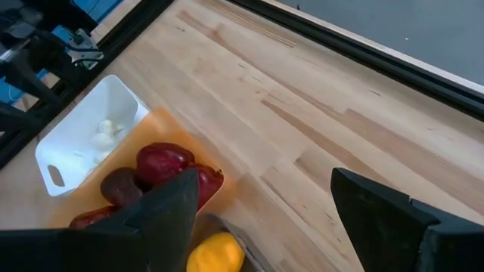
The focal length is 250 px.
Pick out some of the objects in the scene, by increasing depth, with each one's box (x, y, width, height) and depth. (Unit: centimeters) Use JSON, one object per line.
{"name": "yellow bell pepper", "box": [187, 232, 58, 40], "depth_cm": 27.6}
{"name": "orange tray", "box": [48, 109, 186, 118], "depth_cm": 40.2}
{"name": "white plastic tray", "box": [36, 75, 113, 121], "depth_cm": 46.5}
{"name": "white garlic", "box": [98, 119, 18, 15], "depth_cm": 47.0}
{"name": "white garlic", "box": [94, 151, 16, 13], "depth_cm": 47.5}
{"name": "white garlic", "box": [92, 133, 24, 17], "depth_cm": 48.6}

